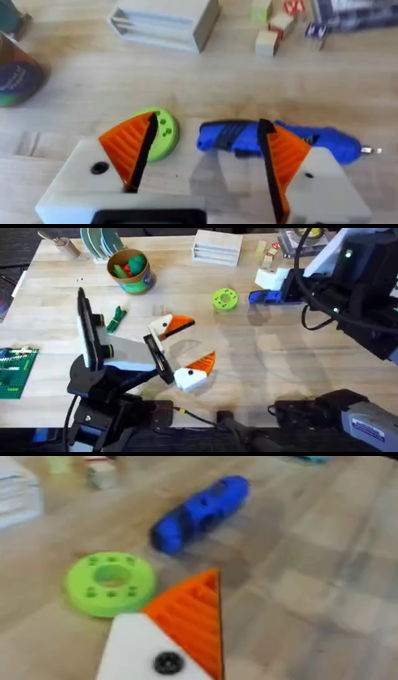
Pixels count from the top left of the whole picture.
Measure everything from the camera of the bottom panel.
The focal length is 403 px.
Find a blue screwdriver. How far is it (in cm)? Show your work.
Position in the image: (202, 511)
Edges: (189, 498), (212, 529)
Size in the image = √((212 - 189)² + (529 - 498)²) = 39 px
True size ≈ 5.1 cm
Depth = focal length × true size / size in the image = 403 × 5.1 / 39 = 52.7 cm
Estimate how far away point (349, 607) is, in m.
0.46
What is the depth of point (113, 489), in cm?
60.0
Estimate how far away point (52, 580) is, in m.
0.42
